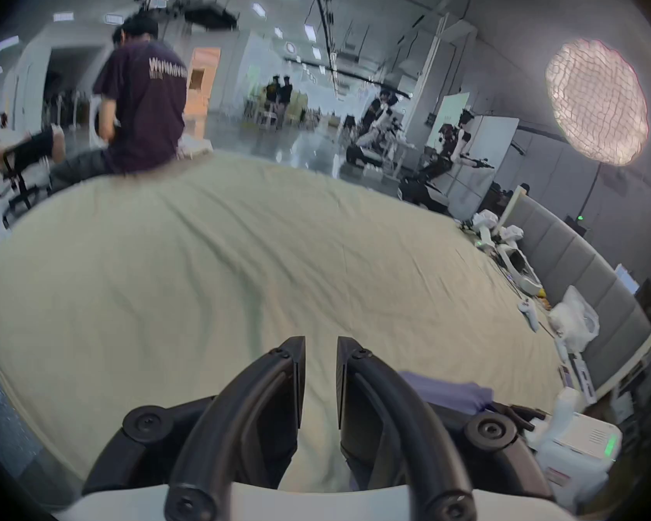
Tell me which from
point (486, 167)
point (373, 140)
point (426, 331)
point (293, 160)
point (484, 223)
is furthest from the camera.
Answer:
point (373, 140)

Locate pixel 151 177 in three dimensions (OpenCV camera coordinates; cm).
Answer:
(-55.0, -25.4, 51.7)

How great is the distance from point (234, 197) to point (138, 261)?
32.9 cm

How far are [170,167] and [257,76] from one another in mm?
6842

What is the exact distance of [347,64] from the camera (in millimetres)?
5097

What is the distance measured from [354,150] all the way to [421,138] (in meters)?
2.568

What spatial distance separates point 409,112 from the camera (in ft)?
15.307

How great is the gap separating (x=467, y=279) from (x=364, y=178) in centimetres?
300.7

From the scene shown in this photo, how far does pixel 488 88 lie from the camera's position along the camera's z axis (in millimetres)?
4116

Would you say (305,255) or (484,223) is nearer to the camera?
(305,255)

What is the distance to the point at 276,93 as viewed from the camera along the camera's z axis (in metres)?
4.755

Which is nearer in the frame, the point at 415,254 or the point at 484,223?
the point at 415,254

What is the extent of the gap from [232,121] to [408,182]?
484.1 centimetres

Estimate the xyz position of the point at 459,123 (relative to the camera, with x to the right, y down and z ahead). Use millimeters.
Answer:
(1716, -1709, 2077)

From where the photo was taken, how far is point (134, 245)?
0.997ft

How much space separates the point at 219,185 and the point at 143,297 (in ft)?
1.453

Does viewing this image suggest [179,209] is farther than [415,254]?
No

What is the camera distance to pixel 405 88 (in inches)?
205.36

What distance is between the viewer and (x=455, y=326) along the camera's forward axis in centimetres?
40.7

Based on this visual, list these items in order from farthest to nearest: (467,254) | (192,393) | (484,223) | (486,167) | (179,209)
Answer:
(486,167), (484,223), (467,254), (179,209), (192,393)

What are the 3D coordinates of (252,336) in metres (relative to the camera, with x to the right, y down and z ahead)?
(-0.096, 0.101, 0.270)

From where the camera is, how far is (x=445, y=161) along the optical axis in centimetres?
233.4

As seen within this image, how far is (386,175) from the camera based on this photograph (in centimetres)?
364.2
